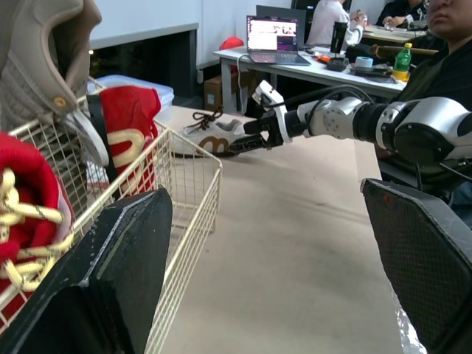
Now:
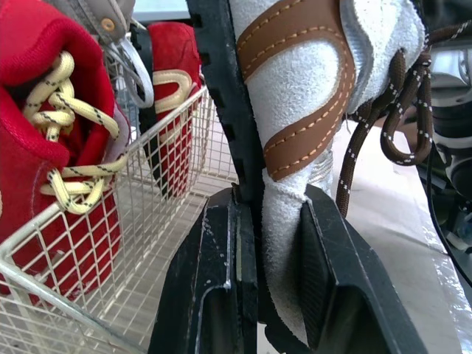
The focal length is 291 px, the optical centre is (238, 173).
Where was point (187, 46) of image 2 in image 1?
[136, 107]
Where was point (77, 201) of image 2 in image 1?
[32, 279]
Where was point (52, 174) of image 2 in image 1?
[5, 264]
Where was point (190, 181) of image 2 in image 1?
hidden
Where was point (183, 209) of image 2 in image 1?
hidden
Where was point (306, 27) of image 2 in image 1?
moved
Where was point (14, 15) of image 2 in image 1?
out of view
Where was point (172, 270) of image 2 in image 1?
on the gripper
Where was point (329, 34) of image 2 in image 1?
moved
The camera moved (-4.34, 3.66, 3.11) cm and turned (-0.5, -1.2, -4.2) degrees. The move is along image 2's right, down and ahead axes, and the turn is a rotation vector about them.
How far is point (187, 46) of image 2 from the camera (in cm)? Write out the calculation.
Match in image 1: (136, 107)
Lens distortion: small
With the camera's turn undone = (136, 107) rotated by (0.5, 1.2, 4.2) degrees = (148, 98)
Parallax in y = 98 - 46 = 52 px
Pixels from centre = 98 - 173 = -75 px
Depth = (focal length · move down - pixels from centre · move ahead) / parallax = (291 · 3.66 - (-75) · 3.11) / 52 = (1065.06 - (-233.25)) / 52 = 1298.31 / 52 = 25.0 cm
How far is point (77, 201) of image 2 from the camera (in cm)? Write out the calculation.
Match in image 1: (32, 279)
Lens distortion: too large to triangulate
Depth ≈ 13.4 cm
